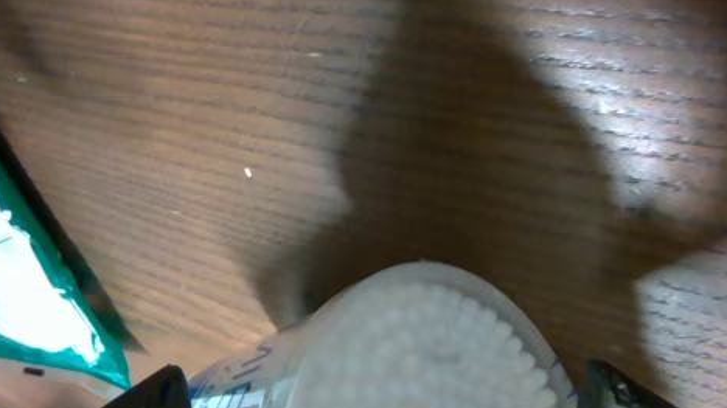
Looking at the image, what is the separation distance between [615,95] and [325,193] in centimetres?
6.5

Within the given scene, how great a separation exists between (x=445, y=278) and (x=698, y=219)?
0.151 ft

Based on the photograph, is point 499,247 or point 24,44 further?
point 24,44

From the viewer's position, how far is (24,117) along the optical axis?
0.16 meters

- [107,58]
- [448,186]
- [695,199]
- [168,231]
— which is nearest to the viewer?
[695,199]

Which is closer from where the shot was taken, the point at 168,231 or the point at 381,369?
the point at 381,369

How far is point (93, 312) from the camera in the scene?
0.21m

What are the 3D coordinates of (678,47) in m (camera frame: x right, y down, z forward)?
(0.047, -0.023, 0.074)

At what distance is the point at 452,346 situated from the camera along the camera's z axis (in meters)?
0.10

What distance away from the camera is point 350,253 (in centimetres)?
12.8

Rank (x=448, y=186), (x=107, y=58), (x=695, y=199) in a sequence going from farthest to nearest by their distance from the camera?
(x=107, y=58), (x=448, y=186), (x=695, y=199)

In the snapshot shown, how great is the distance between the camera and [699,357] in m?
0.10

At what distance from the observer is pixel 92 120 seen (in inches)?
5.69

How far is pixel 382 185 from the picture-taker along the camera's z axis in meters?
0.11

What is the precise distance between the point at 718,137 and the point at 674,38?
0.02m

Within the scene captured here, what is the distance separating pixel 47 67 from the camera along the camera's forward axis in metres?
0.14

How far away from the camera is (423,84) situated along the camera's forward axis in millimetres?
95

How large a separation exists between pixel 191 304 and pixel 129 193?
0.147 feet

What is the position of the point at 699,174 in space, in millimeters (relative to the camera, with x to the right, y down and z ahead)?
(56, -5, 82)

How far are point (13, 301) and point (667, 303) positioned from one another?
0.22 meters

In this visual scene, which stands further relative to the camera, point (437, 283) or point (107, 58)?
point (107, 58)

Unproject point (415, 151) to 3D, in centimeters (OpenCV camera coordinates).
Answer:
(1.1, -1.1, 10.4)

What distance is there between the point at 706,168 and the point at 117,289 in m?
0.19
